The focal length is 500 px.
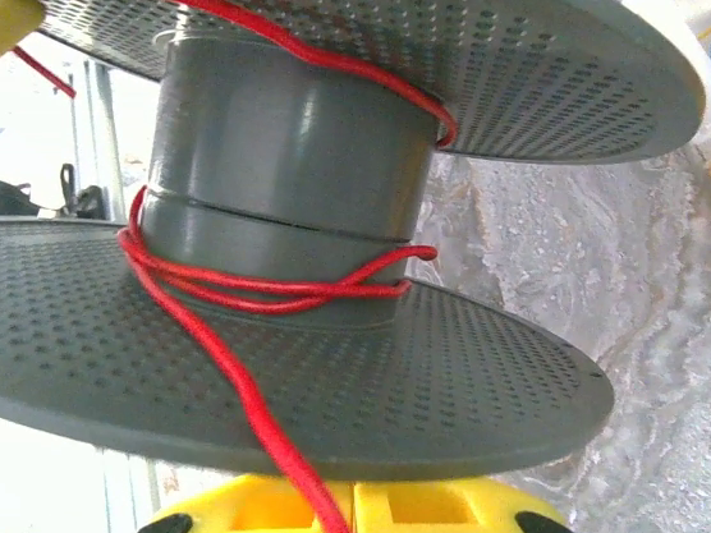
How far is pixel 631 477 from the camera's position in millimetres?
264

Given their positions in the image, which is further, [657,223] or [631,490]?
[657,223]

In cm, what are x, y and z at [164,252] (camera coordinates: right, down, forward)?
(-4.7, -0.3, 12.2)

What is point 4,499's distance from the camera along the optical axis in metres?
0.475

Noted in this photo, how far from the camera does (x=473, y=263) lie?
0.338 m

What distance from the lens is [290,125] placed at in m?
0.109

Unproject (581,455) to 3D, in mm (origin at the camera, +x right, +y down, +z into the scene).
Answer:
(126, 106, 278)

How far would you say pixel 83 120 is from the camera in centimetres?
61.1

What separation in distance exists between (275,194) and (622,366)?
25.0 cm

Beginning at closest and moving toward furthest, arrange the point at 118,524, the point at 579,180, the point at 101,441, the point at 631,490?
the point at 101,441 → the point at 631,490 → the point at 579,180 → the point at 118,524

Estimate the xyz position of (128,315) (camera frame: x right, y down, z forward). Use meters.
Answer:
(-0.043, 0.009, 0.094)

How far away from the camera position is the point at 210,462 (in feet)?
0.214

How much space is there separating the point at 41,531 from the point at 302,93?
1.681ft

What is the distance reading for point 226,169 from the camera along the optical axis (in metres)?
0.112

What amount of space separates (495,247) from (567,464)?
13.9cm

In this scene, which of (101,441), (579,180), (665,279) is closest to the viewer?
(101,441)

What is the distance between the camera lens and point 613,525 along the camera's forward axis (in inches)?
10.29

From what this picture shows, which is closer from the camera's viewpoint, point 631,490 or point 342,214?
point 342,214

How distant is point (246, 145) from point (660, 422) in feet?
0.879

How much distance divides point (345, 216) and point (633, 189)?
257mm

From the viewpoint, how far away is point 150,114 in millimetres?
553

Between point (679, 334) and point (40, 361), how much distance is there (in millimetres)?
303

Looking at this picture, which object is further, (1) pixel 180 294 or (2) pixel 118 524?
(2) pixel 118 524
